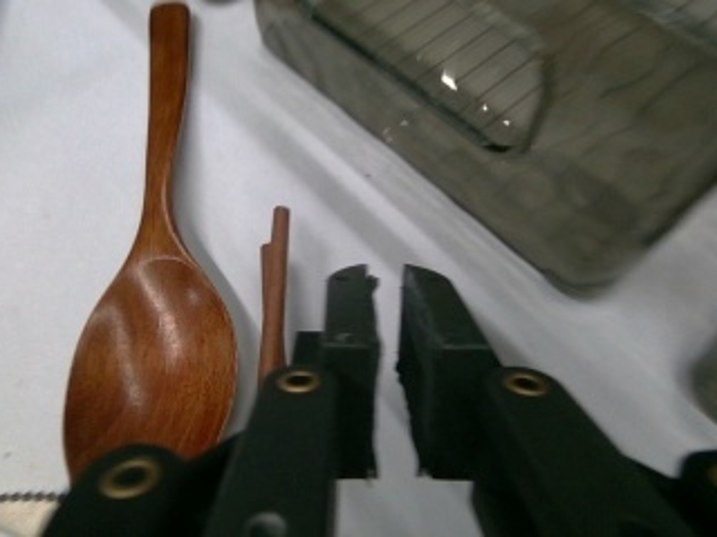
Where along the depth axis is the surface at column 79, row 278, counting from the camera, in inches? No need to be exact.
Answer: Roughly 5 in
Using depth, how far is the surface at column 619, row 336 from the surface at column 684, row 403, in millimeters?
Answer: Roughly 21 mm
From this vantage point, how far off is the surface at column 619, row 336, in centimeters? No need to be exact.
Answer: Roughly 13 cm
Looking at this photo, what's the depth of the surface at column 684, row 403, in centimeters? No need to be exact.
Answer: Roughly 12 cm
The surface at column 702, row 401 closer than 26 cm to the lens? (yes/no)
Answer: Yes
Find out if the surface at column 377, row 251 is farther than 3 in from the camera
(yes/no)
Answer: Yes
